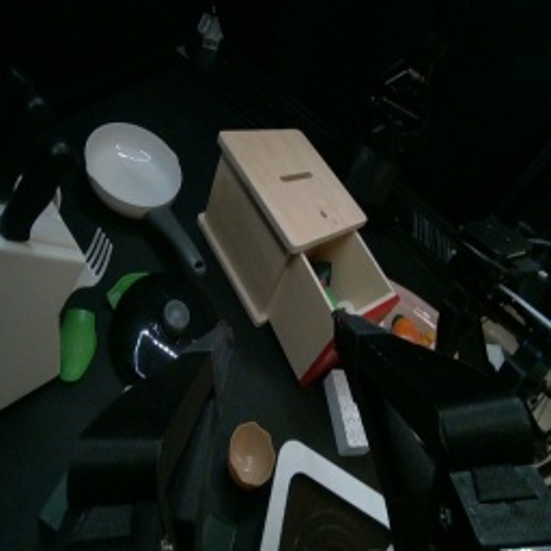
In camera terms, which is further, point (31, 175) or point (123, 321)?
point (123, 321)

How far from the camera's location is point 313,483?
0.268m

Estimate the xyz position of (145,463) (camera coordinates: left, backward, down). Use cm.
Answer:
(2.7, -6.9, 2.9)

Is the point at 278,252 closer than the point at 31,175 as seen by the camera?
No

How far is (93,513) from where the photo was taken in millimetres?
68

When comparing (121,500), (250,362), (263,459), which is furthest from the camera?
(250,362)

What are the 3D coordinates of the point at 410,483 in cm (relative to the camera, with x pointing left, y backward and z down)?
(-4.1, -10.2, 4.7)

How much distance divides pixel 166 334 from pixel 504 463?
10.43 inches

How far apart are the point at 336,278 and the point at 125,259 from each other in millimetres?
243

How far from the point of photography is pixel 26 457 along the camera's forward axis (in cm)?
22.7

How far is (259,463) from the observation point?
266 millimetres

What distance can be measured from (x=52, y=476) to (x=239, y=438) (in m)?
0.130

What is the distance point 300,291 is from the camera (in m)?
0.332

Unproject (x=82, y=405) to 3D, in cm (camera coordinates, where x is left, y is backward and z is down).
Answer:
(14.8, -25.6, 7.3)

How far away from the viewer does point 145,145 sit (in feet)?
1.406

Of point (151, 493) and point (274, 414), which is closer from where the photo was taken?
point (151, 493)

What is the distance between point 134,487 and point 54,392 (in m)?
0.233

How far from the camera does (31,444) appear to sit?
231 millimetres

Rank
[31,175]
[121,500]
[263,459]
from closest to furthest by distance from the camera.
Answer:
[121,500] → [31,175] → [263,459]

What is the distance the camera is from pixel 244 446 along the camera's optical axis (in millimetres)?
269

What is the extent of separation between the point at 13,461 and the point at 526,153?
0.817 metres

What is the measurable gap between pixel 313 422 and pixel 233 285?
14.1 centimetres

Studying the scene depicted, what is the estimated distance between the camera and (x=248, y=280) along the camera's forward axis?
1.226ft
